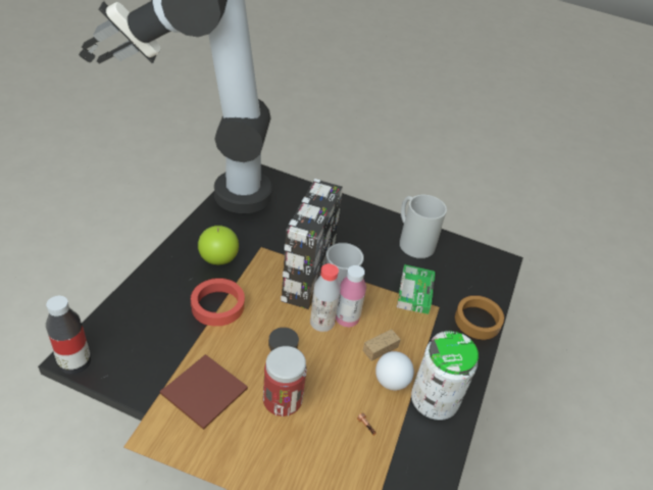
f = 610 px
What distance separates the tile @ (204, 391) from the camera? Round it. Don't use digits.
one hundred four centimetres

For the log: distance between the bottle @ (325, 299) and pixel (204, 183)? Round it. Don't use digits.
one hundred sixty-three centimetres

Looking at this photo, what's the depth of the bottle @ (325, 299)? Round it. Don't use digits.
one hundred ten centimetres

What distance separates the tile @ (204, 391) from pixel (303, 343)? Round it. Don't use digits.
twenty centimetres

